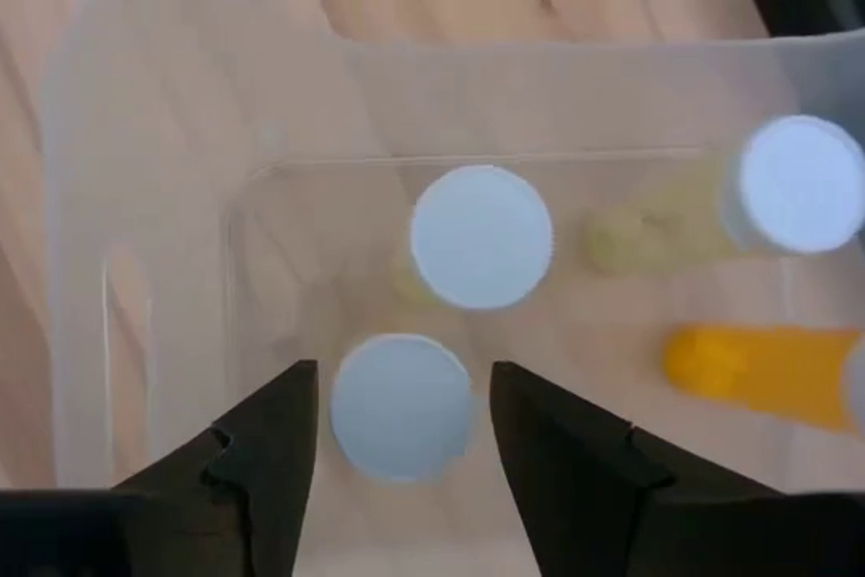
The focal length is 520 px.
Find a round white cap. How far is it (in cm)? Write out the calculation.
Position in the image: (798, 202)
Opposite edges: (792, 252), (806, 115)
Size in the image = sqrt((806 - 792)**2 + (252 - 115)**2) = 138 px
True size ~ 2.5 cm
Distance = focal length * true size / size in the image = 520 * 2.5 / 138 = 9.4 cm
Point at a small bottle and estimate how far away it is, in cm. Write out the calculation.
Position in the image: (793, 374)
Opposite edges: (766, 410), (788, 328)
Size in the image = sqrt((788 - 766)**2 + (410 - 328)**2) = 85 px
True size ~ 2.0 cm
Distance = focal length * true size / size in the image = 520 * 2.0 / 85 = 12.2 cm
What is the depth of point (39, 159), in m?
0.158
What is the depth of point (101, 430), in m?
0.155
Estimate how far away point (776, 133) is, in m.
0.093
